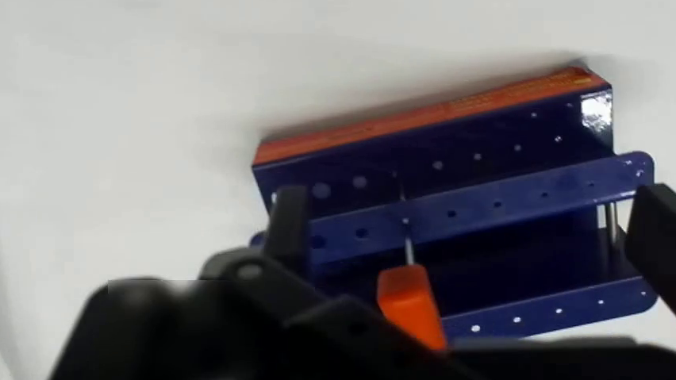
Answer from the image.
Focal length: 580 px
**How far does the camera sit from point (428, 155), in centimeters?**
27.7 centimeters or so.

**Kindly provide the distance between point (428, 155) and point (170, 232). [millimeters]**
Close to 174 millimeters.

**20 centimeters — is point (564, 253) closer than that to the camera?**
No.

